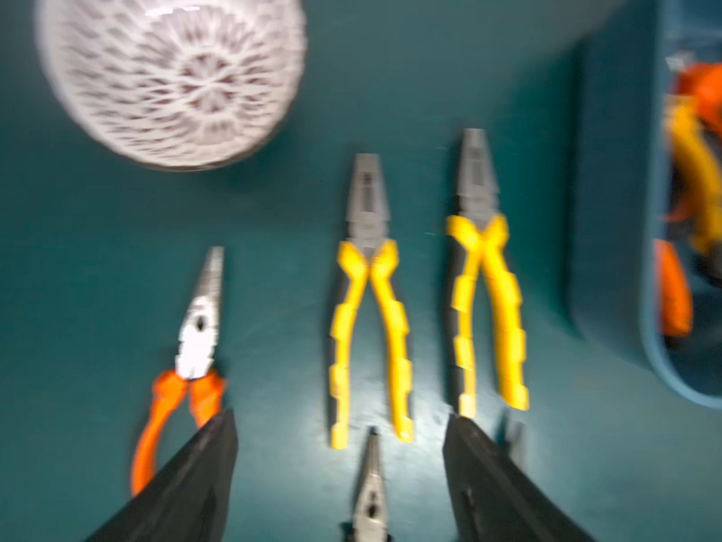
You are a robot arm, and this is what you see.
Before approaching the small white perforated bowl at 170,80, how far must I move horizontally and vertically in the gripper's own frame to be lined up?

left 98 mm, up 97 mm

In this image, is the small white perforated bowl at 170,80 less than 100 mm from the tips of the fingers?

no

